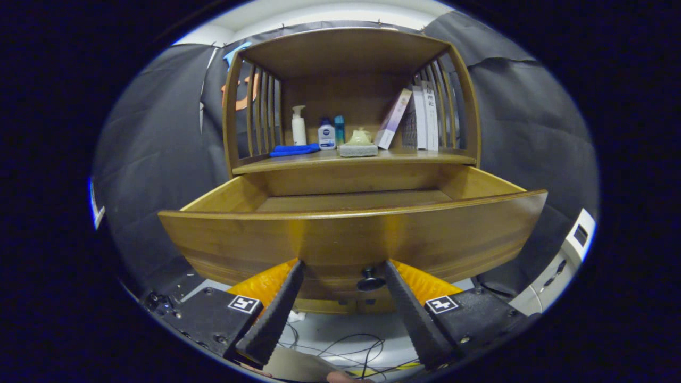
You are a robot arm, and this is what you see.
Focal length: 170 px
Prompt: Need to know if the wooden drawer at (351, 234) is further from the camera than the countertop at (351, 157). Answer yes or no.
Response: no

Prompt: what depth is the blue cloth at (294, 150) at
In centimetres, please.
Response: Roughly 50 centimetres.

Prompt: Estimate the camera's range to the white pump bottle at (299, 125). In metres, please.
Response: Roughly 0.53 metres from the viewpoint.

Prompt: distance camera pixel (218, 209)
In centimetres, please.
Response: Roughly 24 centimetres from the viewpoint.

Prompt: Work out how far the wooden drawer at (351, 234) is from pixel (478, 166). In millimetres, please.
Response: Roughly 343 millimetres in a straight line.

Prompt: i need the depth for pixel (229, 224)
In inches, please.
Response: Estimated at 5 inches.

